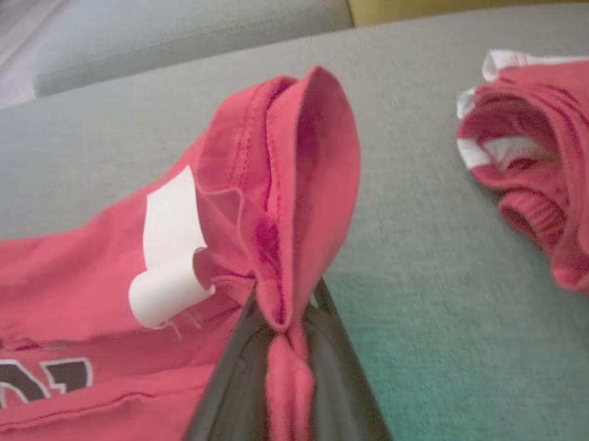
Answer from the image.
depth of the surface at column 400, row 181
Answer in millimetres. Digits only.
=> 192
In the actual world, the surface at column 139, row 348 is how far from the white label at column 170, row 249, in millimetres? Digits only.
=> 61
